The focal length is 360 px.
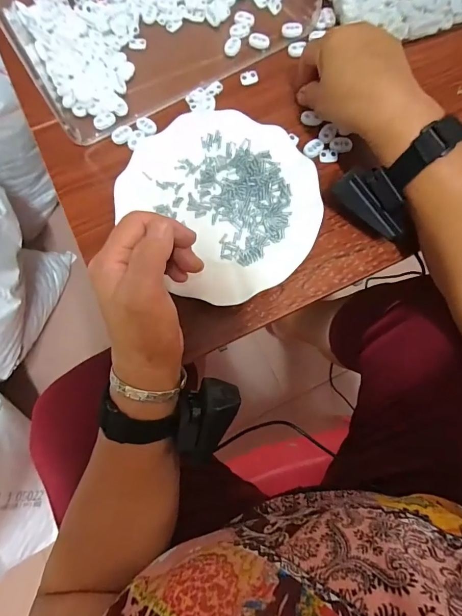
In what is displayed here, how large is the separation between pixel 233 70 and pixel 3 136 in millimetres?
496

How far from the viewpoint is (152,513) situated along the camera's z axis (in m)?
0.29

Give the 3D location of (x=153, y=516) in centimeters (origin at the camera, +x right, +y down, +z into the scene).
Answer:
(-6.2, 16.7, 29.2)

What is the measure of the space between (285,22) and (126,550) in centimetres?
53.5

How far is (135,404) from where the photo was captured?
0.807 ft

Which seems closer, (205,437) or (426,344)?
(205,437)

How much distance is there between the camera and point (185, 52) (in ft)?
1.30

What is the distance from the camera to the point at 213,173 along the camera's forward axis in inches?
14.05

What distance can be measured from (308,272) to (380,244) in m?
0.07

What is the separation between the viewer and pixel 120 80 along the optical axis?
37.4 cm

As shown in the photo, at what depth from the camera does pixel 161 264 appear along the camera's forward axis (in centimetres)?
22.8

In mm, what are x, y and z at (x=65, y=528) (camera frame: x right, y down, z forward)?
(-132, 175, 289)

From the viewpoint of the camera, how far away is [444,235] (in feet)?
0.92

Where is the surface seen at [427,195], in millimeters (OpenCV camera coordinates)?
(153, -88, 282)

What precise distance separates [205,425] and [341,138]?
307mm

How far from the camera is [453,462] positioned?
311mm

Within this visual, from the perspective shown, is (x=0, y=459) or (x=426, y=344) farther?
(x=0, y=459)

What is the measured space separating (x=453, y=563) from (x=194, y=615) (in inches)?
5.65

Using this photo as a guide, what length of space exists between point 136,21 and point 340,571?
527 mm

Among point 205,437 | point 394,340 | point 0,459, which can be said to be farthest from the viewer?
point 0,459

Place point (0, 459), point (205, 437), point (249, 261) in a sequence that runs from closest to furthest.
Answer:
1. point (205, 437)
2. point (249, 261)
3. point (0, 459)

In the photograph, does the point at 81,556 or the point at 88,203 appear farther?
the point at 88,203

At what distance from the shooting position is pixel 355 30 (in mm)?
283
